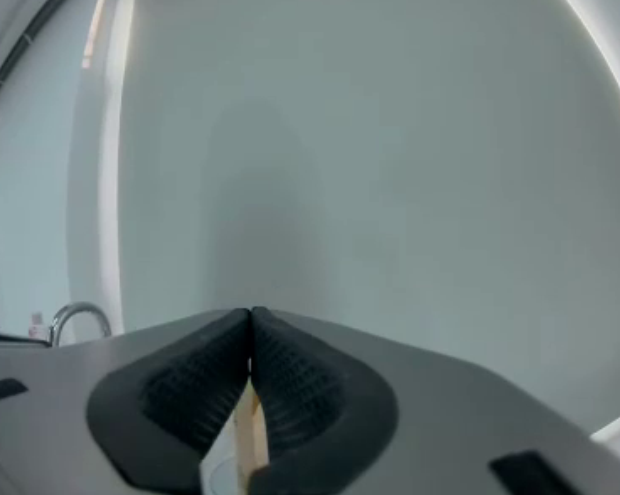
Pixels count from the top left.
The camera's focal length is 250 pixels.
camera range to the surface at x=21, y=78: 70.4 cm
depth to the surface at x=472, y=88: 48.4 cm
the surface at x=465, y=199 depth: 50.9 cm
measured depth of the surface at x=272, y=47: 56.4 cm
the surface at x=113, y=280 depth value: 69.1 cm
